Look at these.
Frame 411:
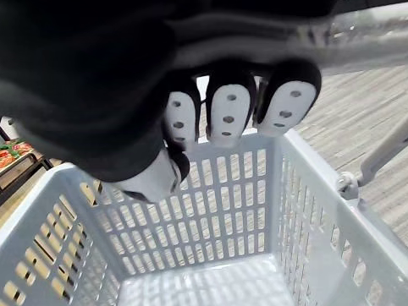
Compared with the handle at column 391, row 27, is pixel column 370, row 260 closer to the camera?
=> no
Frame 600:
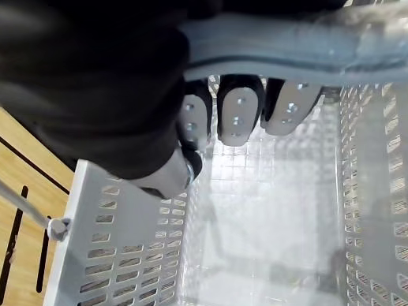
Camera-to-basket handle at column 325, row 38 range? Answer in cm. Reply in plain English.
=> The basket handle at column 325, row 38 is at a depth of 5.8 centimetres.
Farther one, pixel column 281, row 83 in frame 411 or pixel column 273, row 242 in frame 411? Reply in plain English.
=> Of pixel column 281, row 83 in frame 411 and pixel column 273, row 242 in frame 411, the one sitting further away is pixel column 273, row 242 in frame 411.
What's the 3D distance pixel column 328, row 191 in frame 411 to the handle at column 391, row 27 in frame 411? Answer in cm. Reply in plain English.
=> As the crow flies, pixel column 328, row 191 in frame 411 to the handle at column 391, row 27 in frame 411 is 11.6 centimetres.
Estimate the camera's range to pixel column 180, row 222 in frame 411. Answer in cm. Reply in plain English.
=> The distance between the camera and pixel column 180, row 222 in frame 411 comes out to 33.8 centimetres.
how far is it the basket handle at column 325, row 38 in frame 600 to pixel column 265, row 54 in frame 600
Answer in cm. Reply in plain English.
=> The estimated distance from pixel column 265, row 54 in frame 600 to the basket handle at column 325, row 38 in frame 600 is 1.4 centimetres.
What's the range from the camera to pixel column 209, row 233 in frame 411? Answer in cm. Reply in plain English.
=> The distance from the camera to pixel column 209, row 233 in frame 411 is 34.1 centimetres.
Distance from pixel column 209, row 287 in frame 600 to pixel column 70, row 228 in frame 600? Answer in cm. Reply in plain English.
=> As the crow flies, pixel column 70, row 228 in frame 600 to pixel column 209, row 287 in frame 600 is 21.6 centimetres.
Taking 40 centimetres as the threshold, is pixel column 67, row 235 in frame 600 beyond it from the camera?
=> no
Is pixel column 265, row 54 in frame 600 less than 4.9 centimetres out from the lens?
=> no
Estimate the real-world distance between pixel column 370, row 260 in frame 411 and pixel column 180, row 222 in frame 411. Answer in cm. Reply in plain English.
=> In the real scene, pixel column 370, row 260 in frame 411 and pixel column 180, row 222 in frame 411 are separated by 24.5 centimetres, point to point.
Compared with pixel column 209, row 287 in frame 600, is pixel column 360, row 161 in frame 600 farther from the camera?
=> no
